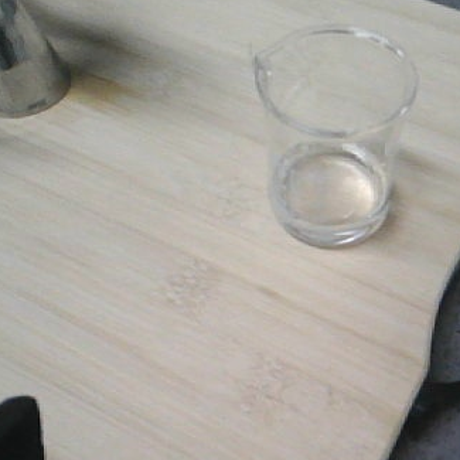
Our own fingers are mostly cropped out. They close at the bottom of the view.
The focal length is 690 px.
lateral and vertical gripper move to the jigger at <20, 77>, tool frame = left 10.4 cm, then up 3.9 cm
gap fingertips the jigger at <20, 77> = 21.5 cm
